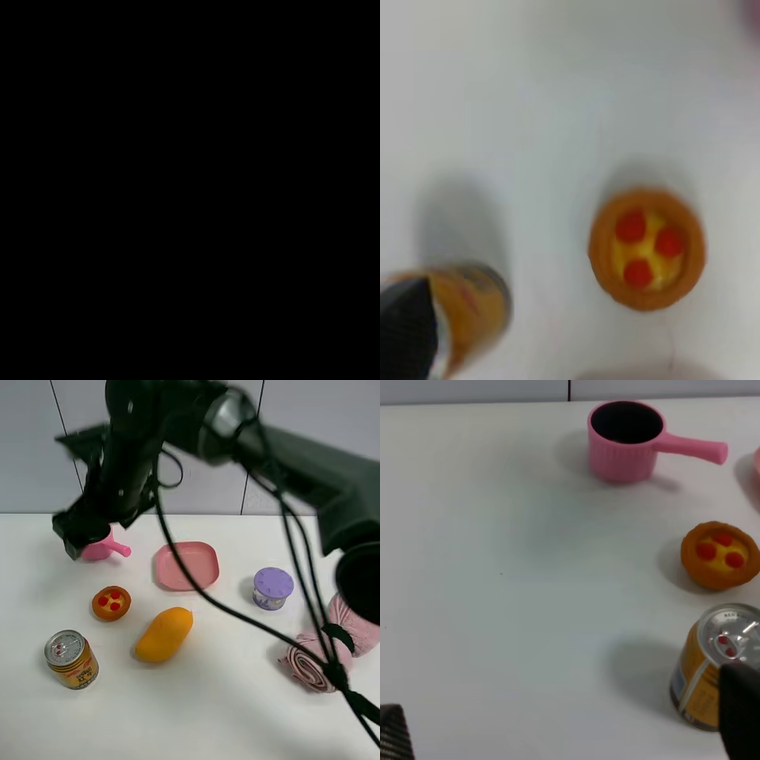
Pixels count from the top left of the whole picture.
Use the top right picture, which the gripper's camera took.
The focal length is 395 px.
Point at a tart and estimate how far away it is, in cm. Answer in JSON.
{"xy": [647, 247], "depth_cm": 28.8}
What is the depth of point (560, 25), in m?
0.363
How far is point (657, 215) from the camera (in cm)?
29.2
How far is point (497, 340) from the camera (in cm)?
31.8
